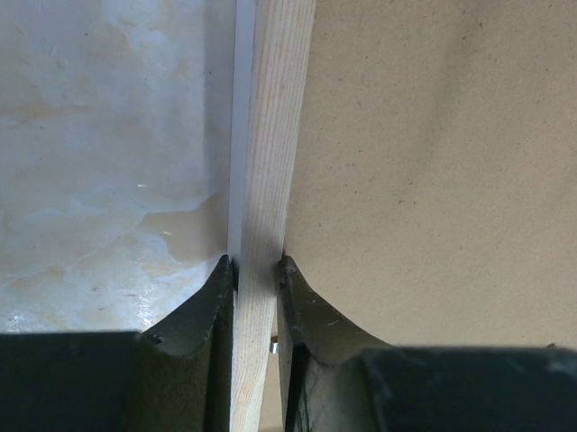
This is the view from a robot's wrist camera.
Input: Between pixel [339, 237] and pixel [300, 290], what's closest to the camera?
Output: The closer one is pixel [300, 290].
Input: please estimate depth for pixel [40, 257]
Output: Around 12.8 cm.
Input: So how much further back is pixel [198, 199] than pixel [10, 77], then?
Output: by 3.9 cm
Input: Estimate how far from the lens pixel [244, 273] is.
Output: The camera is 14.5 cm from pixel [244, 273].
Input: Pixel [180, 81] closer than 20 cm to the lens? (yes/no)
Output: Yes.
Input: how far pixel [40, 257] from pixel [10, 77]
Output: About 6.1 cm.
